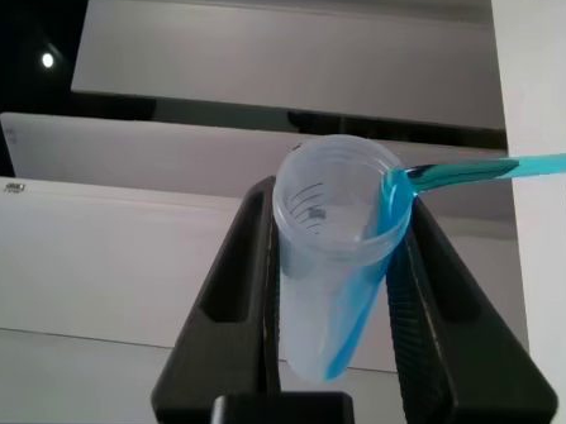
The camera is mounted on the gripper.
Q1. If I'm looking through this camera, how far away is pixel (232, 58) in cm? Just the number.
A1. 154.5

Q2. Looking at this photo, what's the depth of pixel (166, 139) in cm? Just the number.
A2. 112.9

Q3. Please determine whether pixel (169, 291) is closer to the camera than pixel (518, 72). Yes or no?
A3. no

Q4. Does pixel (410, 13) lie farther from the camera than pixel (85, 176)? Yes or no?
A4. yes

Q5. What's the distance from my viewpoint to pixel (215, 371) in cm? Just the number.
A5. 6.9

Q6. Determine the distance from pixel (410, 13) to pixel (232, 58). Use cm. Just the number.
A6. 74.7

